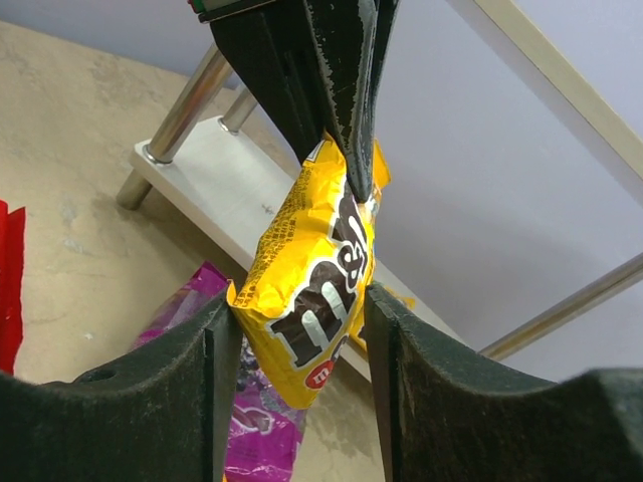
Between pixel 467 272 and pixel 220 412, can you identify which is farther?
pixel 467 272

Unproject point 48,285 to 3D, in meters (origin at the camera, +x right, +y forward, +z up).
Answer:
(-0.207, 0.323, -0.034)

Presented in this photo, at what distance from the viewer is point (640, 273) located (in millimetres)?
497

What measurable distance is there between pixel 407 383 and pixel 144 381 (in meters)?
0.049

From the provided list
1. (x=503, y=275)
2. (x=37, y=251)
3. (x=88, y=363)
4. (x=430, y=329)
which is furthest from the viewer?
(x=503, y=275)

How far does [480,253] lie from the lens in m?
0.668

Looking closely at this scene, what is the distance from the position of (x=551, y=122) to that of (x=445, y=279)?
0.270 m

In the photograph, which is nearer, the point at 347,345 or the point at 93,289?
the point at 93,289

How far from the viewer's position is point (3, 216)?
9.89 inches

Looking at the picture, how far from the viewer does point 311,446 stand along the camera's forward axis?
39.7cm

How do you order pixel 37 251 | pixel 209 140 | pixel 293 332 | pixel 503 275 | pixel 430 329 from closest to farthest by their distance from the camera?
1. pixel 430 329
2. pixel 293 332
3. pixel 37 251
4. pixel 209 140
5. pixel 503 275

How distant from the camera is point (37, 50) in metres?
0.496

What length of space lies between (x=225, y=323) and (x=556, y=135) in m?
0.626

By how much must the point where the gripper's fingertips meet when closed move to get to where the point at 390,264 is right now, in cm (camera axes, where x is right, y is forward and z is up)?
(12.1, 58.9, -2.2)

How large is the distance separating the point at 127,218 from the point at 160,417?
400mm

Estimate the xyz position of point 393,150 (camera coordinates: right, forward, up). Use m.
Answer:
(0.117, 0.723, 0.149)

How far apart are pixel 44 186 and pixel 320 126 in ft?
1.080

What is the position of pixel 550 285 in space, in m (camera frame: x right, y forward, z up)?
(0.325, 0.626, -0.064)

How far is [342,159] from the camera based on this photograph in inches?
6.29

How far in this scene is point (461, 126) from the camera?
667 millimetres

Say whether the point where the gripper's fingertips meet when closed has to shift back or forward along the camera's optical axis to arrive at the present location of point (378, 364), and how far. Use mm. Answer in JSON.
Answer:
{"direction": "back", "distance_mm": 30}

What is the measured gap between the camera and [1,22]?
1.593 ft

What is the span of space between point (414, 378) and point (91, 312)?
32.1cm

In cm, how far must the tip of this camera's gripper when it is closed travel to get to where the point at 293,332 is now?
2.6

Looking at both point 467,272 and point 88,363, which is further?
point 467,272

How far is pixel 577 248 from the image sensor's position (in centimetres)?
60.6

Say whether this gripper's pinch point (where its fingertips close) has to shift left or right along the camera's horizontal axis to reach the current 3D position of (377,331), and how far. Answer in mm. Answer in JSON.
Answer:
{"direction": "right", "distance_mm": 21}
